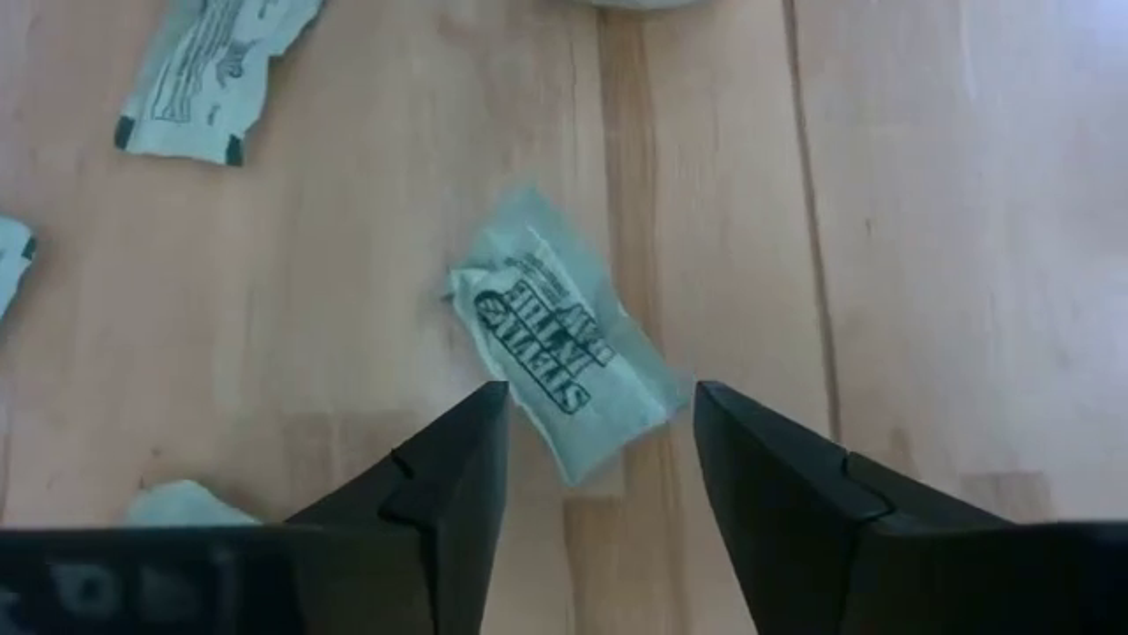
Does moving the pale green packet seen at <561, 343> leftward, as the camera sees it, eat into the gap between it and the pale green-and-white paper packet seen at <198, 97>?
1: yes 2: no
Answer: 1
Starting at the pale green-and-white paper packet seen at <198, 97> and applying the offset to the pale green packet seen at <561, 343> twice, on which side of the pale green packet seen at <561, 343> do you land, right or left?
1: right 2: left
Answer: 1
